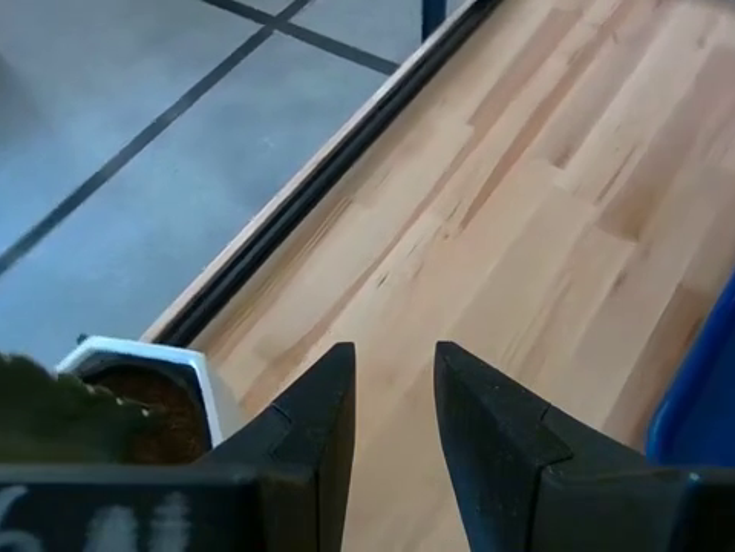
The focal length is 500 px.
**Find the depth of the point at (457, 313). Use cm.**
43.6

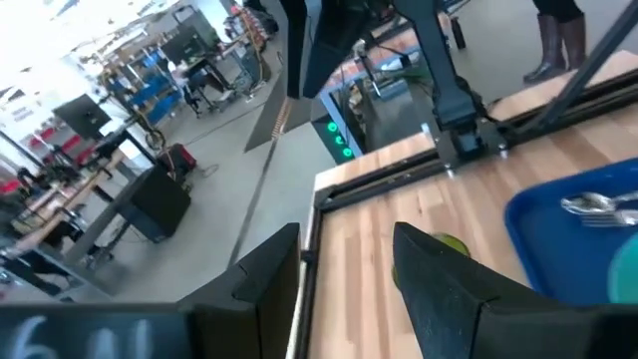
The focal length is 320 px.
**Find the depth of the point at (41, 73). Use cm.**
431.7

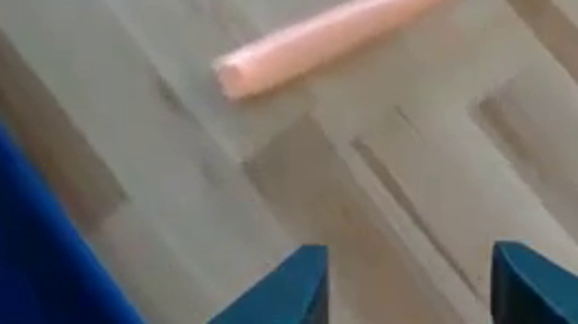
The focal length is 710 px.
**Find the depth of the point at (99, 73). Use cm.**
32.1

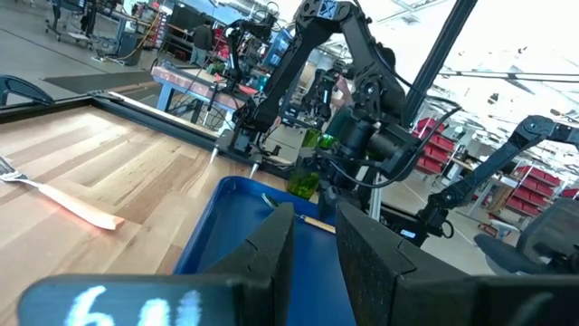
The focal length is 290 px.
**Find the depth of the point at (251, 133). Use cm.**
76.1

